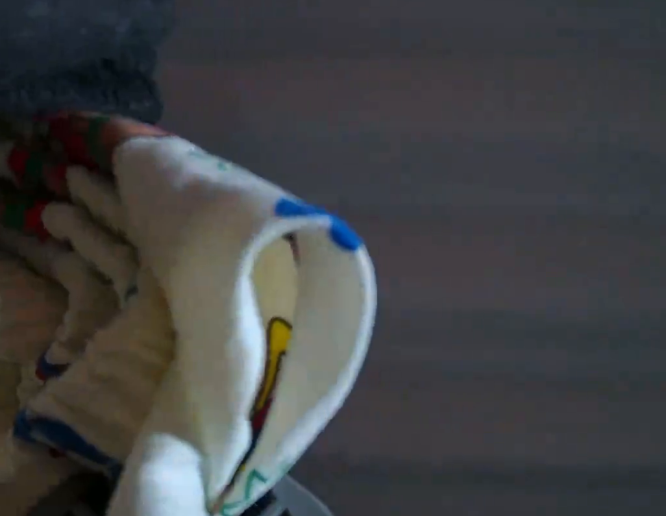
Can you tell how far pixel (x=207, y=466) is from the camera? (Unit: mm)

about 85 millimetres

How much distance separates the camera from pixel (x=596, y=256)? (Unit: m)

about 0.902 metres

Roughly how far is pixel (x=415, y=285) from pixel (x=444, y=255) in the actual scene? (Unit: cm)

about 5.6 centimetres

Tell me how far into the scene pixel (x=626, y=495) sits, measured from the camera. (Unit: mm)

about 966 millimetres

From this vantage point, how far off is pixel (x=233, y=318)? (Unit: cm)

about 8.3 centimetres

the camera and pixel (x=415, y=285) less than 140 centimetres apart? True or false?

true

